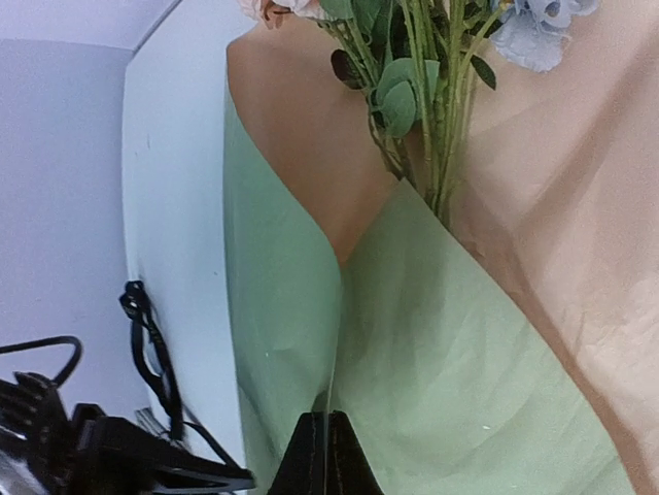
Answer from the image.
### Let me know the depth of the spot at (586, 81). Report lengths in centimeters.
12.3

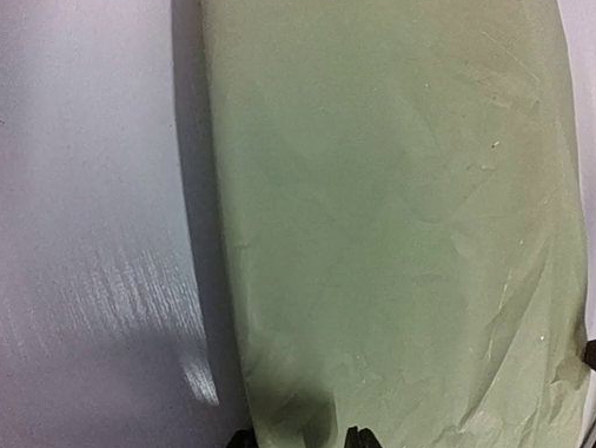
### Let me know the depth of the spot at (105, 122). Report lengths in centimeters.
7.3

